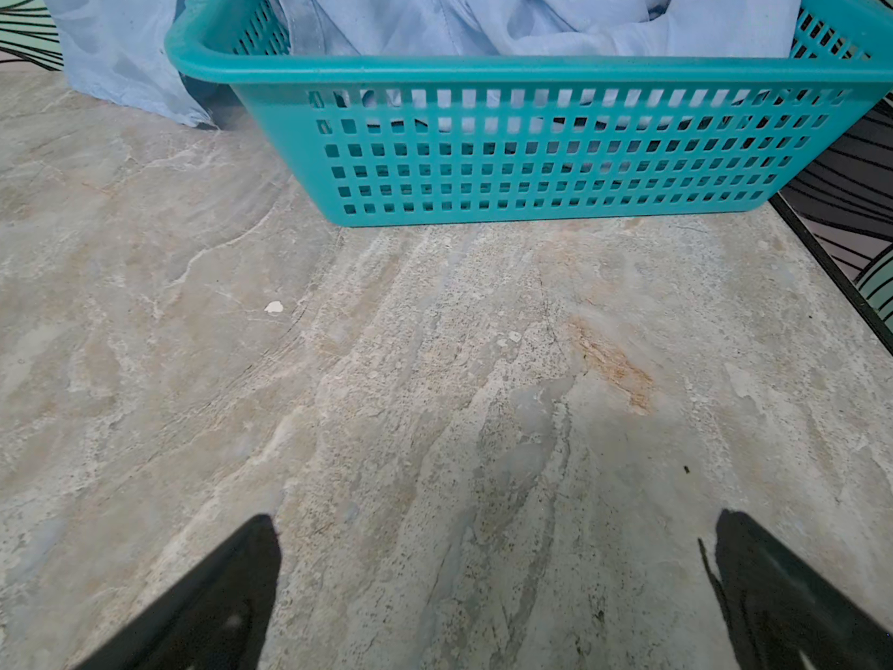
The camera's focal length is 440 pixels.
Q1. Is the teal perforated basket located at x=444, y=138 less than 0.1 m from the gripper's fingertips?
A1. no

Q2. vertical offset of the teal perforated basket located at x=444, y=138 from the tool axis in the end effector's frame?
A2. up 0.052 m

